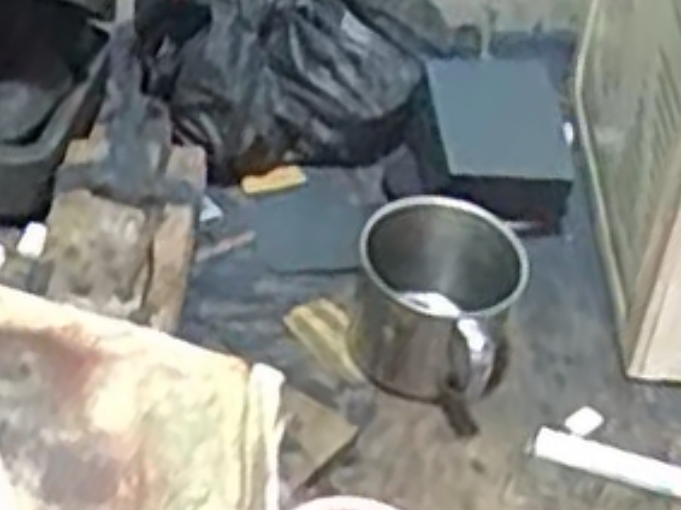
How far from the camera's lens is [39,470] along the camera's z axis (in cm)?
61.9

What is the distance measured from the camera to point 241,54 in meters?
0.812

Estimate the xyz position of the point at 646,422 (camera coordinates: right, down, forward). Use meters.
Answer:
(0.158, 0.087, 0.759)

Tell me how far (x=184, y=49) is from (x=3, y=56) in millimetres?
120

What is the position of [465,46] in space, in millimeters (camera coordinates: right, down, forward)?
(77, -129, 887)

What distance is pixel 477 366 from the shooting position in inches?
27.97

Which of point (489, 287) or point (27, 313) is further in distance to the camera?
point (489, 287)

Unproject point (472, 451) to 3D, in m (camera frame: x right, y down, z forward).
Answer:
(0.066, 0.099, 0.730)

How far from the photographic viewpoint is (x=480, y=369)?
2.331 ft

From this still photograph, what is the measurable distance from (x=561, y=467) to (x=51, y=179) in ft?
1.036

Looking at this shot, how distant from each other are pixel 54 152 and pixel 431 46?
0.244 meters

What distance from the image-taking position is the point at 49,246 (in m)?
0.746

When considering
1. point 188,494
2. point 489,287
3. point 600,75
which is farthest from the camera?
point 600,75

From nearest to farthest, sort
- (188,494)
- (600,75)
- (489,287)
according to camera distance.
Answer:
1. (188,494)
2. (489,287)
3. (600,75)

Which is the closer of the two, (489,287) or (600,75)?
(489,287)

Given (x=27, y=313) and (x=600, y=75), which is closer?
(x=27, y=313)

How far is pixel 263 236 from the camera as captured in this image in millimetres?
833

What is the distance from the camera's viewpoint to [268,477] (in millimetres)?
638

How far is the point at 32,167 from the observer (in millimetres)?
773

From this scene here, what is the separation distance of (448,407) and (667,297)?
12.8cm

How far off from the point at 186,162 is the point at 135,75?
0.101 meters

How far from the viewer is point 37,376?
0.651 meters

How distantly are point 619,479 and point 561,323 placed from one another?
0.395 feet
